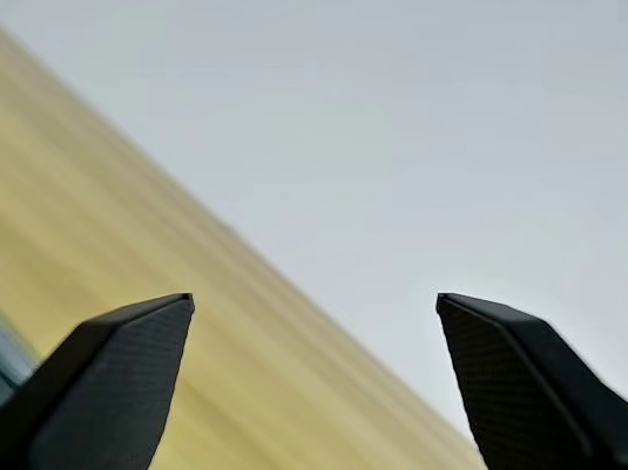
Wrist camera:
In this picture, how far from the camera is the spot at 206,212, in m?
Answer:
Estimated at 0.716 meters.
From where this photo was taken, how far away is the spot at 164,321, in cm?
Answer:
Maybe 8.1 centimeters.
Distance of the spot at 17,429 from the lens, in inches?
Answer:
It's roughly 1.7 inches from the lens.
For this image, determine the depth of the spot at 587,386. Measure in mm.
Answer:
The camera is 55 millimeters from the spot at 587,386.
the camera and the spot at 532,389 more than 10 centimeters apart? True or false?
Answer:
False.
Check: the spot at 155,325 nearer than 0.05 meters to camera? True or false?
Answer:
False.
